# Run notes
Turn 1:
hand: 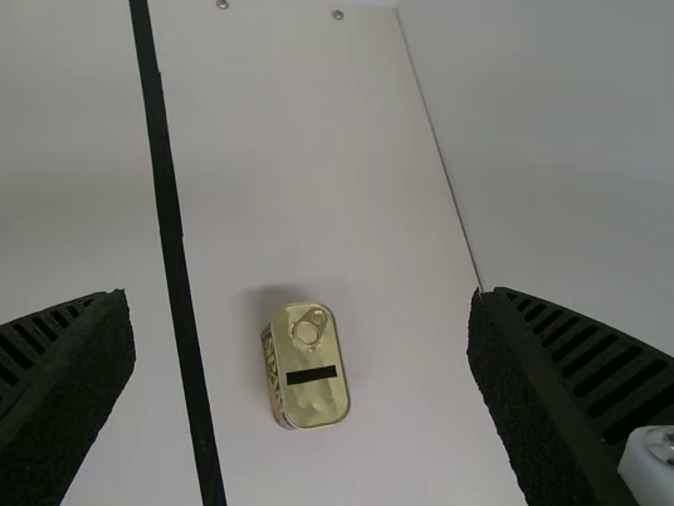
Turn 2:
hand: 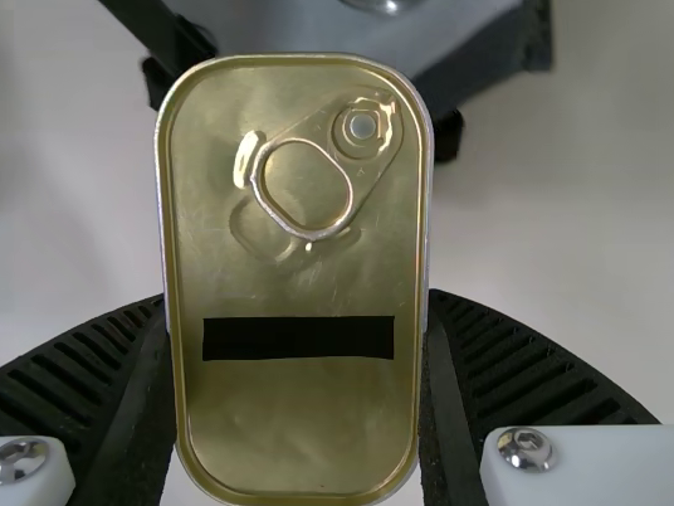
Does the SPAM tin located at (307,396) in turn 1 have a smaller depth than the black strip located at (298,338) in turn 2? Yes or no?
No.
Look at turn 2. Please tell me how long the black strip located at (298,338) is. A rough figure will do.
0.04 metres.
